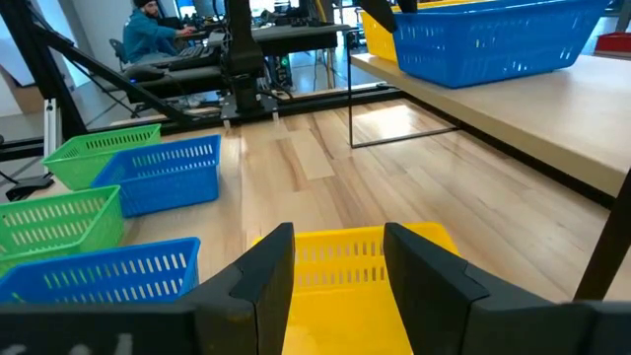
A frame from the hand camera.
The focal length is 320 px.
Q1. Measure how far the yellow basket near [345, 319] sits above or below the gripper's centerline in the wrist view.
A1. 13.6 cm down

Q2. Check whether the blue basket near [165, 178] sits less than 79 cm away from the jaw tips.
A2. Yes

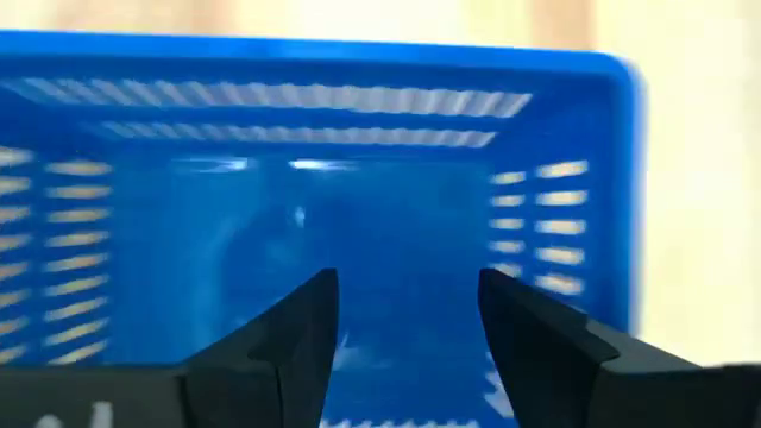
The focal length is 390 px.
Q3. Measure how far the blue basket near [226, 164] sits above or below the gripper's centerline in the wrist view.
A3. 2.7 cm up

